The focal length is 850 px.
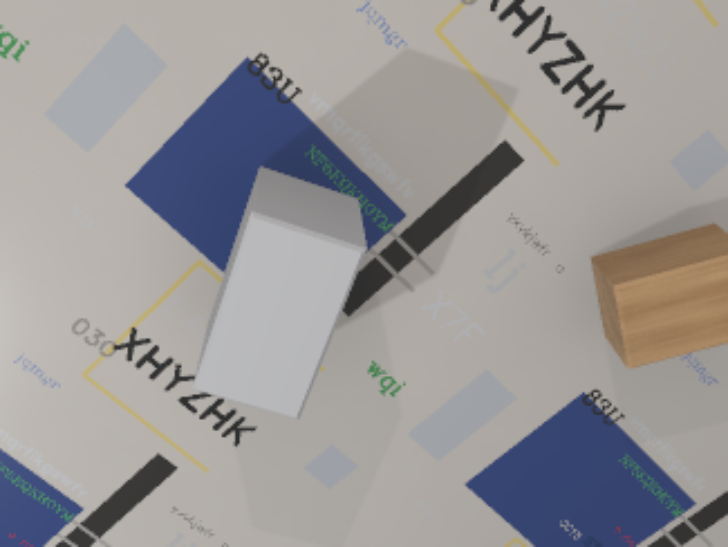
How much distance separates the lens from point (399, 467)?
12.50 inches

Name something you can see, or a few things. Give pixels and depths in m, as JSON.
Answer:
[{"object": "block", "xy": [281, 294], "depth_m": 0.236}]

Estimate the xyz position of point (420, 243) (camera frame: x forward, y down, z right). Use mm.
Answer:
(283, -10, 18)

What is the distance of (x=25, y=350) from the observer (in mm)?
289

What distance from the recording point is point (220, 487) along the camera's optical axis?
1.038 ft

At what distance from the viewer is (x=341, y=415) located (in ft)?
1.01

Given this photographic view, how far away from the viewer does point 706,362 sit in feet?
1.01

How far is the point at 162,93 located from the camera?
25.8 centimetres

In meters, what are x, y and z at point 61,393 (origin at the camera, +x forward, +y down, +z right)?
(0.297, 0.043, -0.107)

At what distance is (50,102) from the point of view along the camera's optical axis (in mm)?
257

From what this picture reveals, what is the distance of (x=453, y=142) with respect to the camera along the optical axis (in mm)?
270

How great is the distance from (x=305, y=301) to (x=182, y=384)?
0.274 ft
